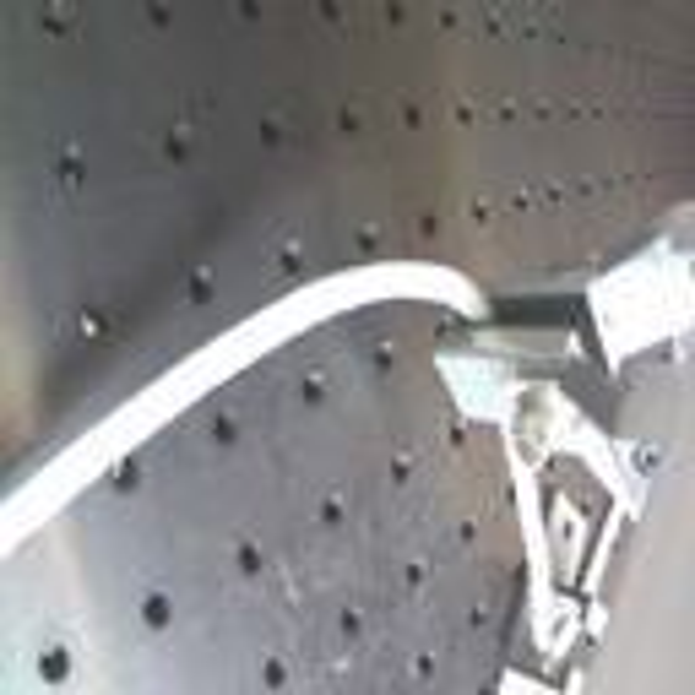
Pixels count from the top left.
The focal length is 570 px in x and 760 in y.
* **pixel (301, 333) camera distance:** 141 millimetres
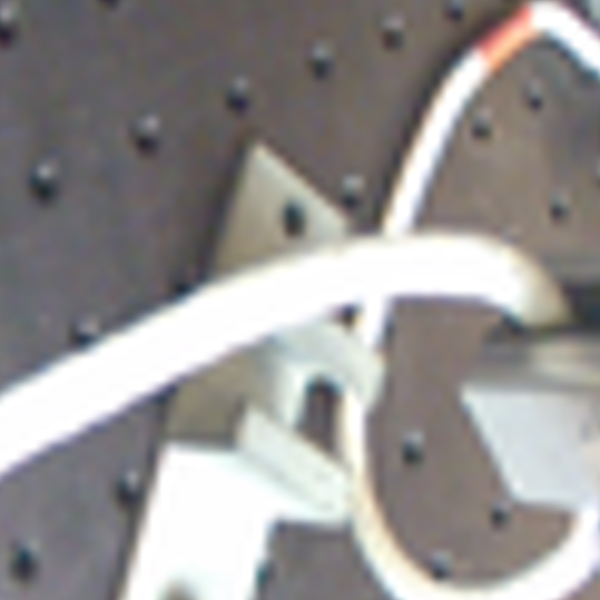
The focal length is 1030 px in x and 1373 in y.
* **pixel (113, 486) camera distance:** 209 millimetres
